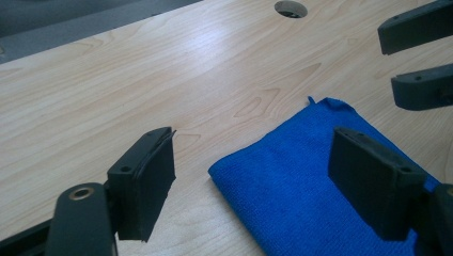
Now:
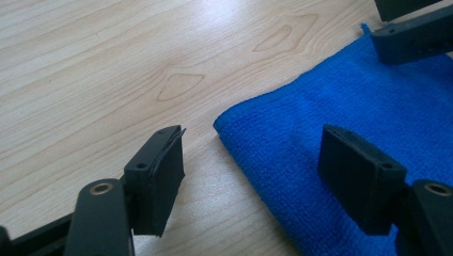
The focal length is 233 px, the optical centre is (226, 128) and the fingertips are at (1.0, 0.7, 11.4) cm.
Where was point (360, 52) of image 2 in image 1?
[307, 117]
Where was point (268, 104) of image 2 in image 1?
[244, 156]
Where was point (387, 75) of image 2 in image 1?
[324, 133]
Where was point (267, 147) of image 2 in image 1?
[243, 185]
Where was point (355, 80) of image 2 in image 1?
[302, 137]
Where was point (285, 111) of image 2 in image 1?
[255, 160]
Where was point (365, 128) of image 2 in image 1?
[308, 171]
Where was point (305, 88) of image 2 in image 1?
[269, 143]
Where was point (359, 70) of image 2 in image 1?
[305, 130]
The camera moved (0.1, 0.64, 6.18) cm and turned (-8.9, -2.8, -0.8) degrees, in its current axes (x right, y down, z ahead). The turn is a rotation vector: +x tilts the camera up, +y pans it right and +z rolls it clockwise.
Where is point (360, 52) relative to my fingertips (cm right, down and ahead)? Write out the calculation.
Match in image 1: (307, 117)
Lens distortion: small
With the camera's turn undone = (307, 117) rotated by (8.9, 2.8, 0.8) degrees = (322, 81)
Parallax in x = 322 − 360 = -38 px
Pixels from centre = 322 − 226 = 96 px
Depth = (focal length × move right − pixels from centre × move ahead) / parallax = (233 × 0.1 − 96 × 6.18) / (-38) = (23.3 − 593.28) / (-38) = -569.98 / (-38) = 15.0 cm
Right of the camera = (x − centre x) × depth / focal length = (360 − 226) × 15.0 / 233 = 8.6 cm
Down from the camera = (y − centre y) × depth / focal length = (52 − 128) × 15.0 / 233 = -4.9 cm
From the fingertips = (right, down, depth) − fingertips = (8.6, -4.9, 15.0) − (1.0, 0.7, 11.4) = (7.6, -5.6, 3.6) cm
Between the fingers? no
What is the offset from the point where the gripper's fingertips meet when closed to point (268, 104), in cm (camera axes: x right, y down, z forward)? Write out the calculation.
Match in image 1: (244, 156)
Lens distortion: small
With the camera's turn undone = (244, 156) rotated by (8.9, 2.8, 0.8) degrees = (255, 120)
Parallax in y = 120 − 104 = 16 px
Pixels from centre = 120 − 128 = -8 px
Depth = (focal length × move down − pixels from centre × move ahead) / parallax = (233 × 0.64 − (-8) × 6.18) / 16 = (149.12 − (-49.44)) / 16 = 198.56 / 16 = 12.4 cm
Right of the camera = (x − centre x) × depth / focal length = (268 − 226) × 12.4 / 233 = 2.2 cm
Down from the camera = (y − centre y) × depth / focal length = (104 − 128) × 12.4 / 233 = -1.3 cm
From the fingertips = (right, down, depth) − fingertips = (2.2, -1.3, 12.4) − (1.0, 0.7, 11.4) = (1.2, -2.0, 1.0) cm
Between the fingers? no
